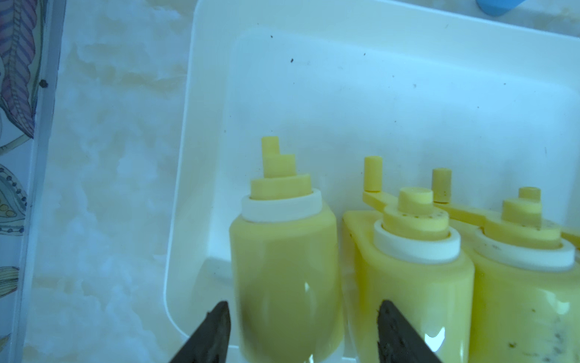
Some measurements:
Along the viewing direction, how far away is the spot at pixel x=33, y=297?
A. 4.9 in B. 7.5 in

B. 7.5 in

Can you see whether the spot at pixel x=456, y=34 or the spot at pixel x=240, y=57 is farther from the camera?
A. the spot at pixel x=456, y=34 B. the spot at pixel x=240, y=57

B. the spot at pixel x=240, y=57

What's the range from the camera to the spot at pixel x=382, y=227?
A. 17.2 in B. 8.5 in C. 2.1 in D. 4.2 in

D. 4.2 in

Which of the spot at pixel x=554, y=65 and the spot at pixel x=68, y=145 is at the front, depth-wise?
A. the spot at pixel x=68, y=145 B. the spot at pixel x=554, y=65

B. the spot at pixel x=554, y=65

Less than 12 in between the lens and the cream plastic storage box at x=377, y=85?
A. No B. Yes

B. Yes

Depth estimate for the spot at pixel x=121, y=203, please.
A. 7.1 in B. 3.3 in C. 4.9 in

A. 7.1 in

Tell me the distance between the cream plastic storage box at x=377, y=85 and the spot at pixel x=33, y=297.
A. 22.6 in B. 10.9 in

B. 10.9 in

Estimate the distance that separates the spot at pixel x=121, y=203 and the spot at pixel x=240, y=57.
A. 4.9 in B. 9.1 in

A. 4.9 in

